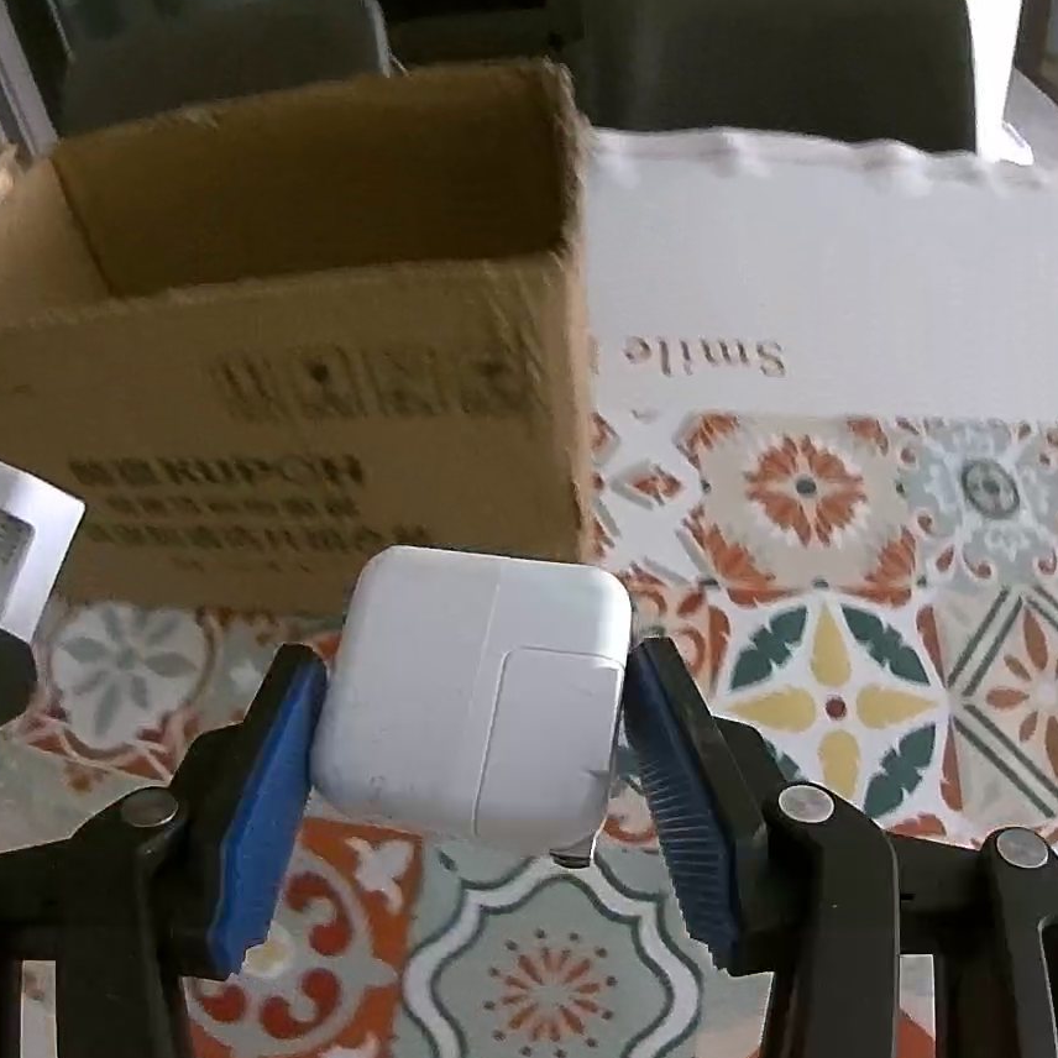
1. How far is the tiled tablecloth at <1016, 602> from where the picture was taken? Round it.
25 cm
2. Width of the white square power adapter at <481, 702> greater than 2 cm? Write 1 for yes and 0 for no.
1
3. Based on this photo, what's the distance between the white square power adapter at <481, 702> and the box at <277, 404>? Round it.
11 cm
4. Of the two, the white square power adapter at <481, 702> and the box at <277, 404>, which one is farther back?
The box
